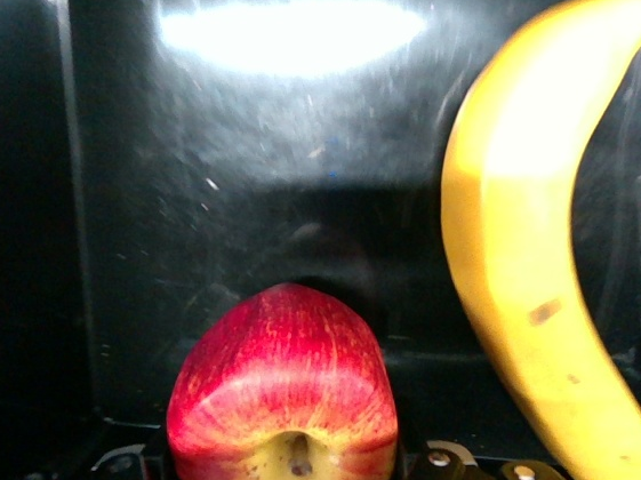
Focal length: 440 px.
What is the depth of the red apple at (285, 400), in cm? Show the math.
Actual size ≈ 6.2 cm
Edge pixels: (169, 400), (393, 400)
Apparent size = 393 - 169 = 224 px
Distance from the camera = focal length * actual size / apparent size = 440 * 6.2 / 224 = 12.2 cm
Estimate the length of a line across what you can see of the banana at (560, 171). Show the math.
Actual size ≈ 15.5 cm
Edge pixels: (551, 453), (566, 3)
Apparent size = sqrt((566 - 551)^2 + (453 - 3)^2) = 450 px
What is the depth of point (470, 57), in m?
0.155
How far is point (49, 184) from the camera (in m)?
0.162
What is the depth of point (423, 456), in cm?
11.3
